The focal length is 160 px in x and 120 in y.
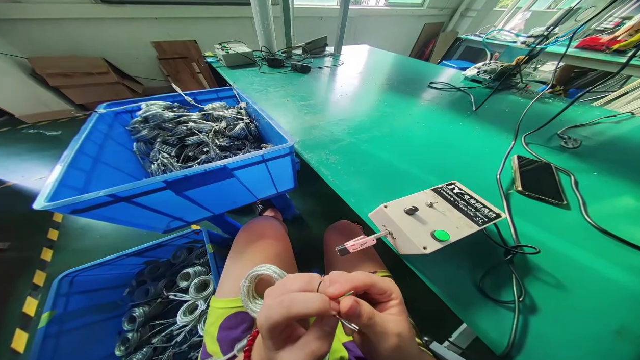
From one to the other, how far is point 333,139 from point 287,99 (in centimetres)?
31.5

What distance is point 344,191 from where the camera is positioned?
323 millimetres

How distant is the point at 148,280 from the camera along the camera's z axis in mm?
765

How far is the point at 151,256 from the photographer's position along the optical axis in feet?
2.349

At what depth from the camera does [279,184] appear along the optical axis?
1.595 ft

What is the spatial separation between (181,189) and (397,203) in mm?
385

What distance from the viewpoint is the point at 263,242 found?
1.010ft

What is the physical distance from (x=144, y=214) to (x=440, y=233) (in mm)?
541

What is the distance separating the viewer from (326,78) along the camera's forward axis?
71.5 cm

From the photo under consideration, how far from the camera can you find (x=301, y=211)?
0.995 m

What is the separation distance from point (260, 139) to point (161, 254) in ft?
2.910

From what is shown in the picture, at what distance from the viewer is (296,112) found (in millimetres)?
513

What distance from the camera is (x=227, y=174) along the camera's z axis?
313 mm

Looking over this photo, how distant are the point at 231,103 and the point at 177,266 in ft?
3.317

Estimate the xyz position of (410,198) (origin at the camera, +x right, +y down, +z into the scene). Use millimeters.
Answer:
(138, 37, 256)

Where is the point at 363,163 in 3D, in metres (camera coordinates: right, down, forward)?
(0.099, -0.050, 0.380)

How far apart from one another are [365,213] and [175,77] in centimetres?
268.5

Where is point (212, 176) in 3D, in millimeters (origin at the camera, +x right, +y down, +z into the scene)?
(-214, -8, 306)
